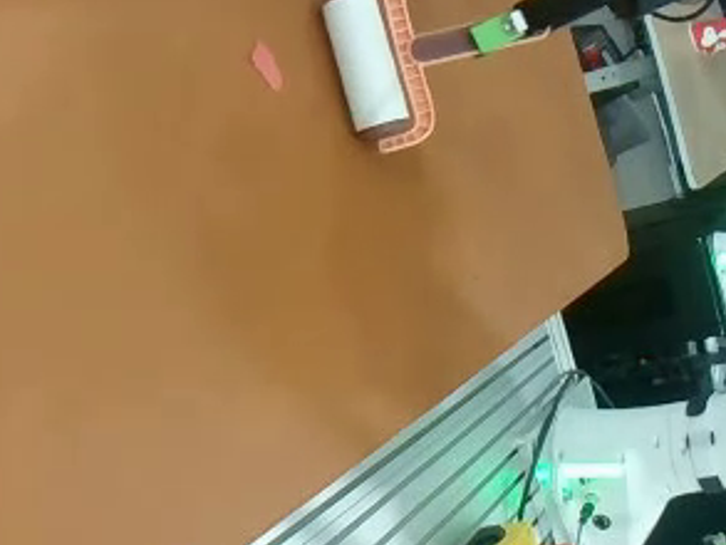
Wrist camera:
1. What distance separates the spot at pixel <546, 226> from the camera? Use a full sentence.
The estimated depth of the spot at pixel <546, 226> from the camera is 953 mm.
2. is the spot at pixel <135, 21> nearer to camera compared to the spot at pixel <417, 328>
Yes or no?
Yes.
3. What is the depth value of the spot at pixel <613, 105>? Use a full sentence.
The distance between the lens and the spot at pixel <613, 105> is 2452 mm.
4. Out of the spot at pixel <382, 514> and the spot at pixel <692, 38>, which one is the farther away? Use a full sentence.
Looking at the spot at pixel <382, 514> and the spot at pixel <692, 38>, the one further back is the spot at pixel <692, 38>.
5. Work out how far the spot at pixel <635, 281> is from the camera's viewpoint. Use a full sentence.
The distance between the lens and the spot at pixel <635, 281> is 2076 mm.
